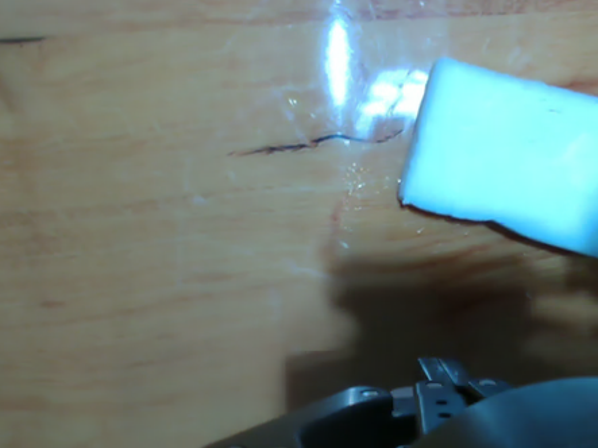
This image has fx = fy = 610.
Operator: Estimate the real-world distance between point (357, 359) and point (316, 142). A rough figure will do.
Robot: 11cm
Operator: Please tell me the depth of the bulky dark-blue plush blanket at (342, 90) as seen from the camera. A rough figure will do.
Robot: Can't see any bulky dark-blue plush blanket
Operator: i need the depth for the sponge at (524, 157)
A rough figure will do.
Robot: 26cm
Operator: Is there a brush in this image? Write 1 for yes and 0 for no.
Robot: 0
